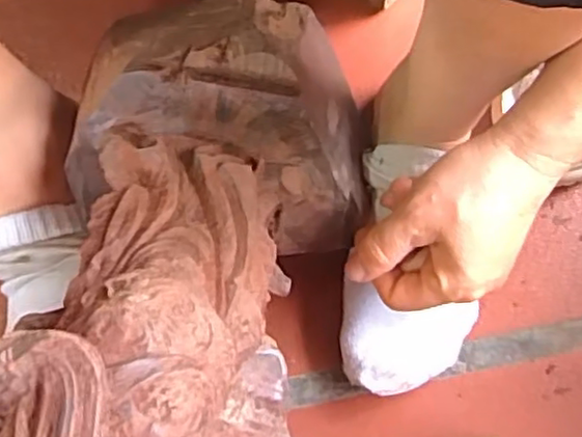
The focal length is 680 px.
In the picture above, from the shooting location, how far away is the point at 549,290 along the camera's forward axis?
44.2 centimetres

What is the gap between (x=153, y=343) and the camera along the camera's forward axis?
0.23m

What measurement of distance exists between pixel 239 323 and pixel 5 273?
213mm

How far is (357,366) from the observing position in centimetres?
40.8

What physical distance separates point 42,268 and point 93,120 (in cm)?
10.1

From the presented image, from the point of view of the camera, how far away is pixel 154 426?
0.703 ft

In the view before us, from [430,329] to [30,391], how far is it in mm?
250

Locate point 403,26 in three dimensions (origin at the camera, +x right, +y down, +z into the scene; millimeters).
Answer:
(88, -150, 513)

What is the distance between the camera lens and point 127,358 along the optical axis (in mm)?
224

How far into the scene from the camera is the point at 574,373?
426mm

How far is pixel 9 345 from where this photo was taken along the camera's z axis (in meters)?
0.22

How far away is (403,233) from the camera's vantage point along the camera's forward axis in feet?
1.10

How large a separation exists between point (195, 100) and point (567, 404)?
29.5 centimetres

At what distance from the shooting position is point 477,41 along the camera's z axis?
0.29m

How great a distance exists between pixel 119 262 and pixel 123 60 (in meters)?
0.15

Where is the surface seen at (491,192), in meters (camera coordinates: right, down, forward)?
(0.096, -0.013, 0.316)

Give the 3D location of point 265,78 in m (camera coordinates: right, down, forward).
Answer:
(-0.013, -0.073, 0.349)

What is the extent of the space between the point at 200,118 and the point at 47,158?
11.7cm
